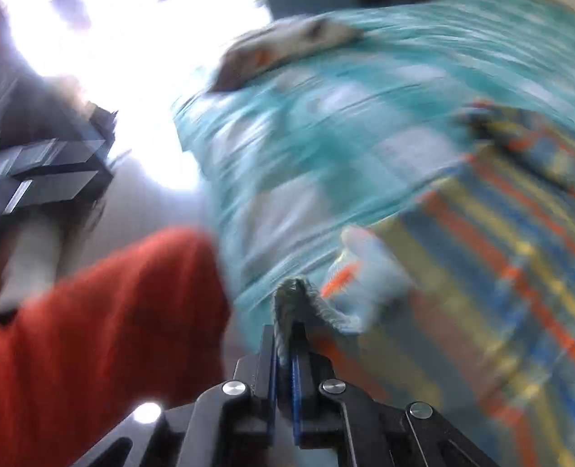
In this image, the depth of point (x=190, y=35) is roughly 1734mm.
The 3D distance between point (x=104, y=230) and point (x=475, y=362) comes to 1591mm.
Seen from the camera, point (x=442, y=142) lies at a depth of 252mm.
